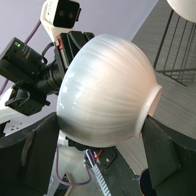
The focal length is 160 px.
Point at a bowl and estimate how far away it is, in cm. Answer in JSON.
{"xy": [103, 94], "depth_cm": 11.8}
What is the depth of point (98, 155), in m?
0.571
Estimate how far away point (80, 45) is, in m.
0.227
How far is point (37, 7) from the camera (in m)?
0.596
